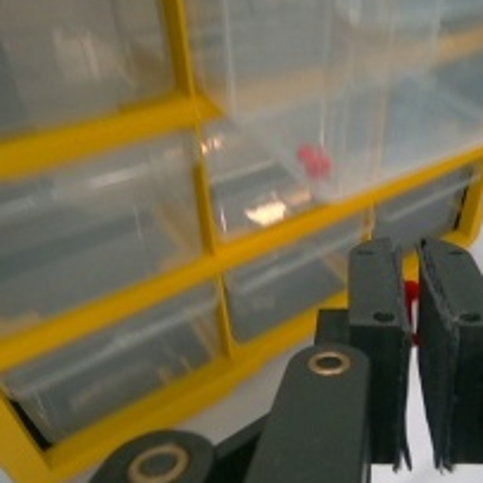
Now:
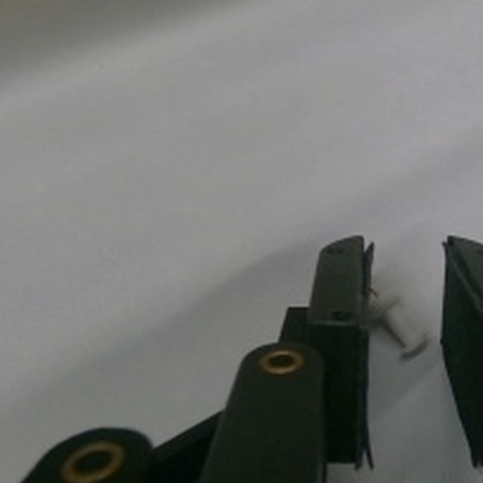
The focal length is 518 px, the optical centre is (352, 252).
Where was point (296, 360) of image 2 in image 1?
on the gripper
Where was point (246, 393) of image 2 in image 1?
on the gripper
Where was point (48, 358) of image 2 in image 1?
out of view
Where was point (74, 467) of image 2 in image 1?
on the gripper
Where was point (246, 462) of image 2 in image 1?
on the gripper
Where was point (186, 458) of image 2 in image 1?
on the gripper
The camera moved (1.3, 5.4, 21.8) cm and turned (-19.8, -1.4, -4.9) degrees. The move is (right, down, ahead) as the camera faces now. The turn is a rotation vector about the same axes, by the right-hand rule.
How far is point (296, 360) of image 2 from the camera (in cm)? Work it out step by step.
Same point in image 1: it moves with the camera, so can't triangulate
Estimated depth ≈ 7.0 cm
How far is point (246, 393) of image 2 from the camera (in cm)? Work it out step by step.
Same point in image 1: it moves with the camera, so can't triangulate
Estimated depth ≈ 6.4 cm
